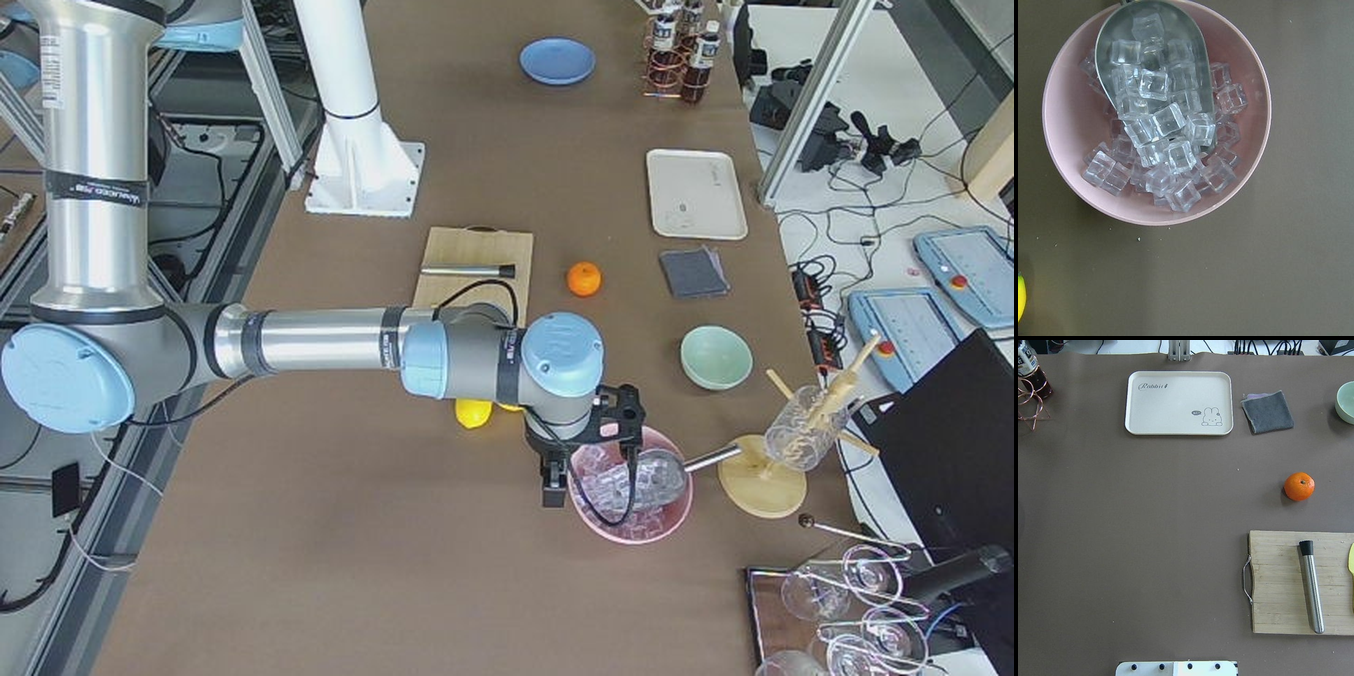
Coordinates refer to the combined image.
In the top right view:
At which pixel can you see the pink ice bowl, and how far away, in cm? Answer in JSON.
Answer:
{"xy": [1065, 113], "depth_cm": 30.5}

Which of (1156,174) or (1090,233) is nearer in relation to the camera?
(1156,174)

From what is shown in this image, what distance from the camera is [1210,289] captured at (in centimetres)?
37.3

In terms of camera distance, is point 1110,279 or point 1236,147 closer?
point 1236,147

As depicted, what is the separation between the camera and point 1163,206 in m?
0.313

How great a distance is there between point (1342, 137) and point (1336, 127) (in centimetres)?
1.3

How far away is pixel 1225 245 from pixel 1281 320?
0.343 feet

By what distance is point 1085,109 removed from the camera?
33.3cm

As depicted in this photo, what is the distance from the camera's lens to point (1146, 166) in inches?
11.71

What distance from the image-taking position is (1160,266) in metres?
0.374

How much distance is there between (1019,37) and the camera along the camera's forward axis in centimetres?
38.0

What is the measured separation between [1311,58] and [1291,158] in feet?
0.381

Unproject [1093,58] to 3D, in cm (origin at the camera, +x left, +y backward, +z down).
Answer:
(8.8, -30.6, -10.4)

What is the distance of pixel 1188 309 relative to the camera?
37.2 cm

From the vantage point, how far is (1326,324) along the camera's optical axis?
37.1 centimetres

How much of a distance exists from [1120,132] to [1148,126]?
0.200 ft

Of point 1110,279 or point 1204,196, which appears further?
point 1110,279

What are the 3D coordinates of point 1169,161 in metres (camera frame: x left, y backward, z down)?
(0.015, -0.292, -0.006)
